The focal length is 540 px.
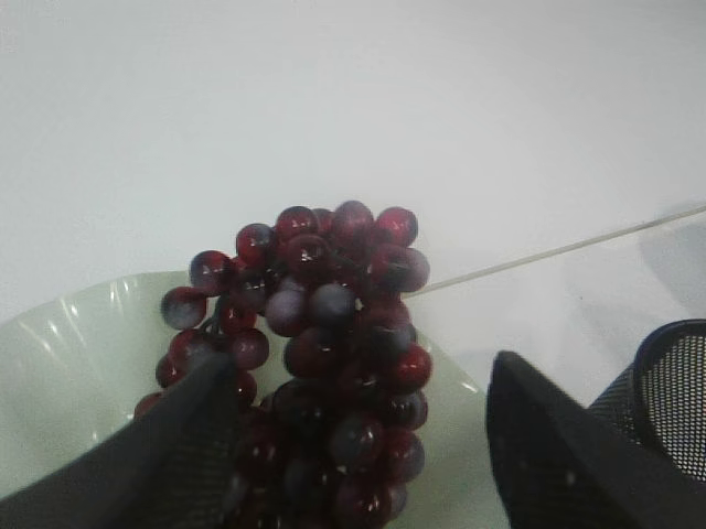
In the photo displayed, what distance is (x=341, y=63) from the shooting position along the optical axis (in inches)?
18.51

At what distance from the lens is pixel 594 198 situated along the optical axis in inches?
15.56

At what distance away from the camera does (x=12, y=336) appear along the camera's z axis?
0.20m

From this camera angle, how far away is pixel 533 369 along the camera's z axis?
10.7cm

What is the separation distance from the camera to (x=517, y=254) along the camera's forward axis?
348 mm

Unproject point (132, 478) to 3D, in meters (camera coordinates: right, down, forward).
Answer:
(-0.029, 0.031, 0.072)

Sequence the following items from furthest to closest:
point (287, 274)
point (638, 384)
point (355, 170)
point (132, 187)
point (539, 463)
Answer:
point (355, 170) → point (132, 187) → point (287, 274) → point (638, 384) → point (539, 463)

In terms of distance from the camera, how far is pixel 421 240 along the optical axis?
1.128 feet

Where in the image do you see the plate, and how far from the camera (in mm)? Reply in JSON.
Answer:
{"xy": [66, 365], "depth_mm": 216}

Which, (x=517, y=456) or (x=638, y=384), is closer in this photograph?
(x=517, y=456)

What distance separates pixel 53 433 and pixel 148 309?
2.31 inches

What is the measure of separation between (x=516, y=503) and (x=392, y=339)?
0.278ft

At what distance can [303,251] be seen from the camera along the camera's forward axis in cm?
20.4

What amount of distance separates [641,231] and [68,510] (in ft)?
1.30

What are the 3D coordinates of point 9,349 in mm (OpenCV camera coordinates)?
(-126, 38, 201)

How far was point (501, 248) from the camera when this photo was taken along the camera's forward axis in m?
0.35

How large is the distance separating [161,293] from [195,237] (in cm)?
8.1

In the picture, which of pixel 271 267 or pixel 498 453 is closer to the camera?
pixel 498 453
